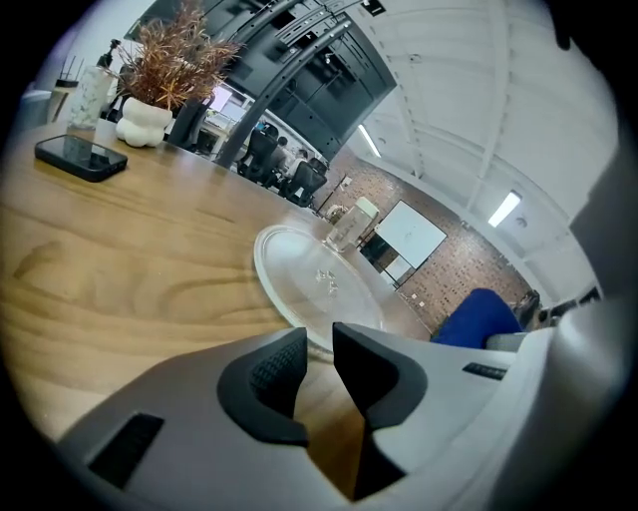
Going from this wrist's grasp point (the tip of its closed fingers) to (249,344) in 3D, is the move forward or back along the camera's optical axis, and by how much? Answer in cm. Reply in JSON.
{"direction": "back", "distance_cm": 4.0}

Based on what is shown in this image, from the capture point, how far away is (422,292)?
300.4 centimetres

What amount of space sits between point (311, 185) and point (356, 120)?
1.719 meters

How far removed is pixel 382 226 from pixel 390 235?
0.862 ft

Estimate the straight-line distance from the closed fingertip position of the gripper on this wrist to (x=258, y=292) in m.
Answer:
0.078

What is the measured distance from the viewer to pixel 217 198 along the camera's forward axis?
0.220 meters

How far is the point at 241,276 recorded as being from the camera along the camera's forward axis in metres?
0.142

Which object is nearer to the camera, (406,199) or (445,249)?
(445,249)

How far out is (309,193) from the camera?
239.2 cm

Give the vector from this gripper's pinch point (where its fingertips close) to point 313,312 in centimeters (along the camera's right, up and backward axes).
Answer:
(-1.6, -1.5, -5.7)

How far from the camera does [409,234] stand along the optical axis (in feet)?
8.928

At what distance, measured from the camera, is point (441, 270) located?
284.9cm

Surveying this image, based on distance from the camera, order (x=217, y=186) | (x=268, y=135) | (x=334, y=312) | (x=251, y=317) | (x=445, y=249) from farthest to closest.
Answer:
(x=445, y=249)
(x=268, y=135)
(x=217, y=186)
(x=334, y=312)
(x=251, y=317)

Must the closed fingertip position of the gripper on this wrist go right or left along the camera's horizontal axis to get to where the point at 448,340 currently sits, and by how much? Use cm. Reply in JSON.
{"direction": "right", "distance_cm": 13.1}

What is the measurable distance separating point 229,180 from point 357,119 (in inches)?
30.20

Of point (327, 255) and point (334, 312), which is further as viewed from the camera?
point (327, 255)

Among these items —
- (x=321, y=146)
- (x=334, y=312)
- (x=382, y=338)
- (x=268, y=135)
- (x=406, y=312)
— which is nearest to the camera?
(x=382, y=338)

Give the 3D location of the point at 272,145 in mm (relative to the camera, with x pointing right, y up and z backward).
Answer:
(-618, 1408, -1651)

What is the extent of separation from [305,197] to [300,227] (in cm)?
221.3

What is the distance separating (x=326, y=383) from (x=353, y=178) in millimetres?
4909

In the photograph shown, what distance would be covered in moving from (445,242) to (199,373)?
13.306 ft

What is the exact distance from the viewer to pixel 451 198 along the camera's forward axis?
286.8cm

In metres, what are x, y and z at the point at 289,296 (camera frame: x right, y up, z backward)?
(-0.035, -0.048, -0.163)

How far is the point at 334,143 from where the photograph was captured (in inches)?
26.29

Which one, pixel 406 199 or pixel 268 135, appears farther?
pixel 406 199

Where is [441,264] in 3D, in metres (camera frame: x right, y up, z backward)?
(2.716, -0.247, -2.861)

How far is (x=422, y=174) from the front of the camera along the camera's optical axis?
3.237 meters
